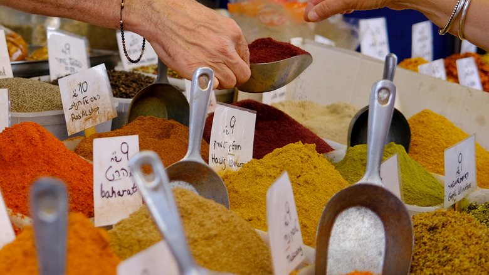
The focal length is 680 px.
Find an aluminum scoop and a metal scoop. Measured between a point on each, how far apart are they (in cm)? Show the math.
Aluminum scoop: at (368, 210), depth ≈ 71.3 cm
Metal scoop: at (194, 159), depth ≈ 74.9 cm
Gap in the image plane ≈ 19.2 cm
Depth gap = 74.9 - 71.3 = 3.6 cm
Straight-line distance = sqrt(gap in the image plane^2 + depth gap^2) = sqrt(19.2^2 + 3.6^2) = 19.5 cm
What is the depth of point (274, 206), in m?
0.623
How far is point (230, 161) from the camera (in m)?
0.857
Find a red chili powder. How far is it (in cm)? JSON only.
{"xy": [273, 129], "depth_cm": 99.1}
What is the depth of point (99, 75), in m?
0.925
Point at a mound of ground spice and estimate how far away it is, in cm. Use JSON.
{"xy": [150, 139], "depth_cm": 86.6}
